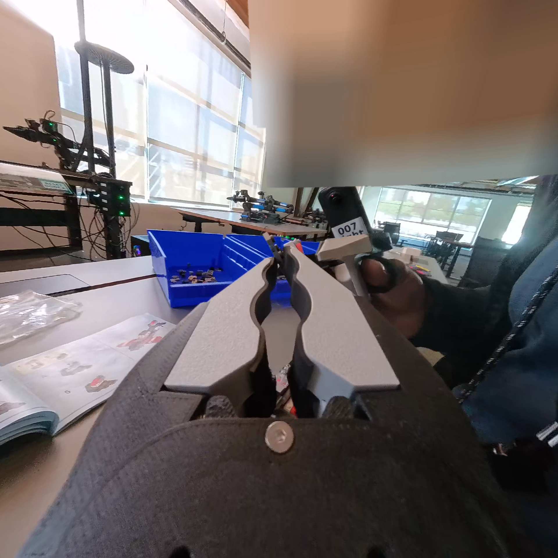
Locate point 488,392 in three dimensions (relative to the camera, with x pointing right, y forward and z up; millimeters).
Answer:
(176, 197, -95)

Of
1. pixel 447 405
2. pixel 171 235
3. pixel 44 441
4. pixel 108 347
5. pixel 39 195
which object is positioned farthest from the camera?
pixel 39 195

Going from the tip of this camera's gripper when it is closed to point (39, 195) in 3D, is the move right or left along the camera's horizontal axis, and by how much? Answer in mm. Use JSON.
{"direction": "left", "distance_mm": 1084}

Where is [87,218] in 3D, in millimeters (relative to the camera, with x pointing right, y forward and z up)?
(-1826, 2230, 577)

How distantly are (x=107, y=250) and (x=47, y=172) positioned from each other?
1.907 feet

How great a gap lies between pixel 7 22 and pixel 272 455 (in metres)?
3.026

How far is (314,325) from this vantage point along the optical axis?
0.082 m

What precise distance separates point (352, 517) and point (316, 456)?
10mm

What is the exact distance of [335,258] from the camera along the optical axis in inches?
6.44

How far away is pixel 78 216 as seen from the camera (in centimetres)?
187.9

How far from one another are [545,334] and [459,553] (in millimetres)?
202

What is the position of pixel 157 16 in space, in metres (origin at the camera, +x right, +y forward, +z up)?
(-1.244, 2.388, 2.682)

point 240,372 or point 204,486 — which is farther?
point 240,372

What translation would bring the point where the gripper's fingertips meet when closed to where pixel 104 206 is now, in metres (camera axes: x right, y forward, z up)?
(-0.987, 1.172, 0.396)

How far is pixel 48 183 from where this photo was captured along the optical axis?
1110 millimetres

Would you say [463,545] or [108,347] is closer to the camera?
[463,545]

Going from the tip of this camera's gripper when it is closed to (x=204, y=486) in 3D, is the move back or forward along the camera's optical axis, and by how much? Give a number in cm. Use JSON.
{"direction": "back", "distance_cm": 10.9}

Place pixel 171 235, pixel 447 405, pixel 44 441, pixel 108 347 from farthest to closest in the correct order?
pixel 171 235 → pixel 108 347 → pixel 44 441 → pixel 447 405

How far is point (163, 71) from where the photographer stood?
2.607 metres

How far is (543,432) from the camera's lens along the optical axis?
0.449 feet

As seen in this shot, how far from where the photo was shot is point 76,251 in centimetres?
194.6

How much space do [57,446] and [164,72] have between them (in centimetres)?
362.6

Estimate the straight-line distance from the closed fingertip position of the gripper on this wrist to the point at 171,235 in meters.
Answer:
0.594

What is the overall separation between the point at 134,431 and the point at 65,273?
0.650 meters

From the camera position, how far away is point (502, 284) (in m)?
0.235

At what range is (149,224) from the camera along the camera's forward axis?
293.8 centimetres

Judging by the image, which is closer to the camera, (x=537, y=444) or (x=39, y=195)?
(x=537, y=444)
